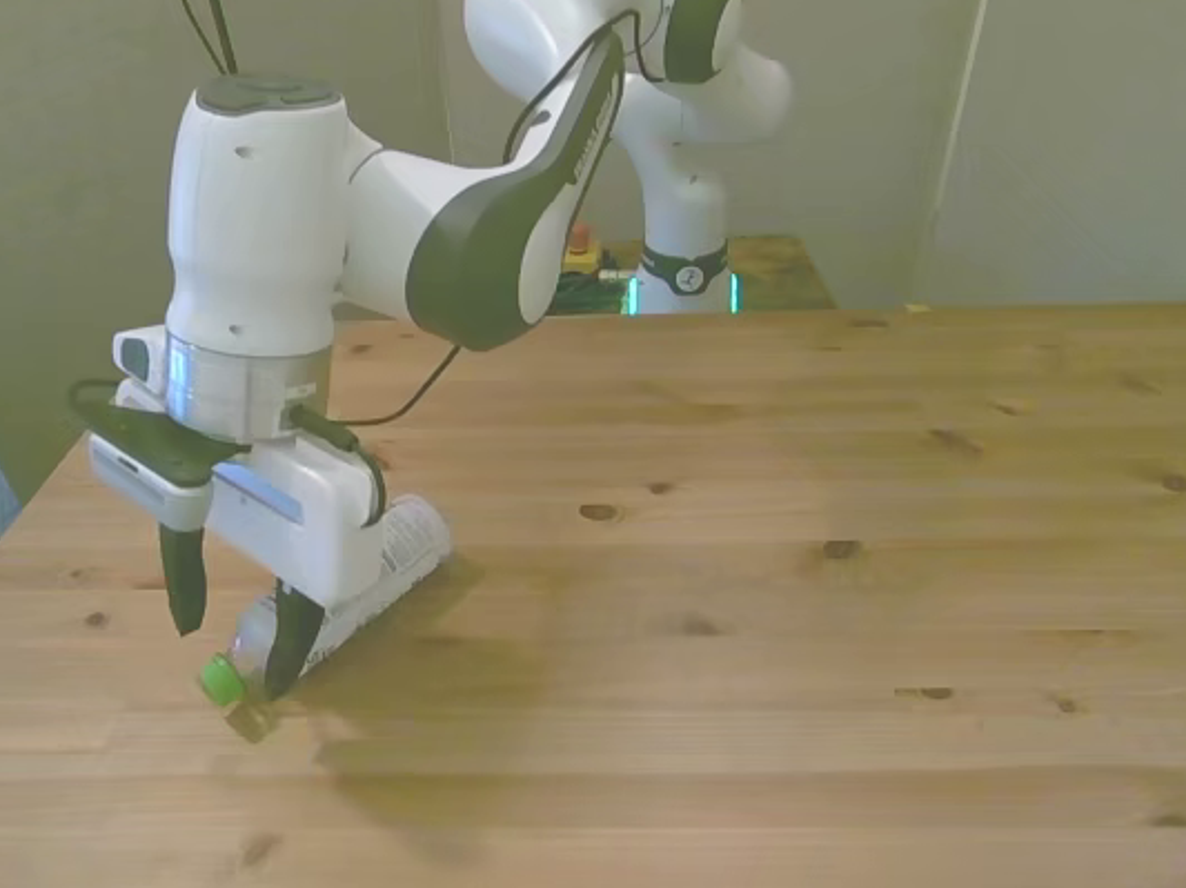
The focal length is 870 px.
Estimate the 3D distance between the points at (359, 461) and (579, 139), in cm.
23.4
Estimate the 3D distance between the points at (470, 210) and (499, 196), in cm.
1.7
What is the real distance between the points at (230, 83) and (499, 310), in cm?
17.2
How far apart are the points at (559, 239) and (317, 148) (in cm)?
14.8
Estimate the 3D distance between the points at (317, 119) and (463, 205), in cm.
8.7
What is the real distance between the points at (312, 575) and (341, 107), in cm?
23.8
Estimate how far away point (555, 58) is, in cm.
55.4
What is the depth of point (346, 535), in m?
0.447
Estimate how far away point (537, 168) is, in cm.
49.7
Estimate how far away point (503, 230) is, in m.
0.457
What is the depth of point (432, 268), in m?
0.460
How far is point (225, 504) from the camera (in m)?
0.486
